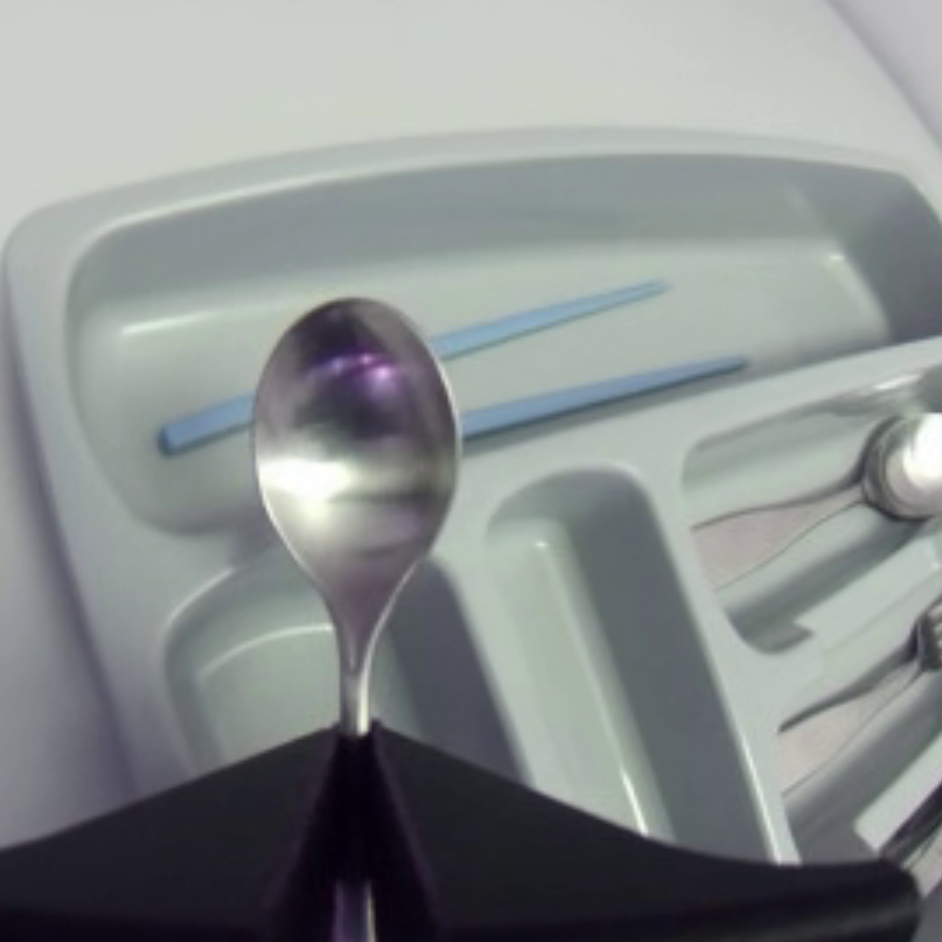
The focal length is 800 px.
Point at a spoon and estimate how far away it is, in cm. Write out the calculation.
Position in the image: (351, 397)
Endpoints: (271, 516), (446, 516)
Span in pixels = 446 − 271 = 175 px
Actual span ≈ 2.4 cm
Distance from the camera = focal length × actual span ÷ span in pixels = 800 × 2.4 ÷ 175 = 11.0 cm
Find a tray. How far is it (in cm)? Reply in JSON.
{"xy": [618, 681], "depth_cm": 18.4}
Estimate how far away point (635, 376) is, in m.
0.236
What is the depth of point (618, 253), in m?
0.246
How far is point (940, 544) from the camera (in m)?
0.229
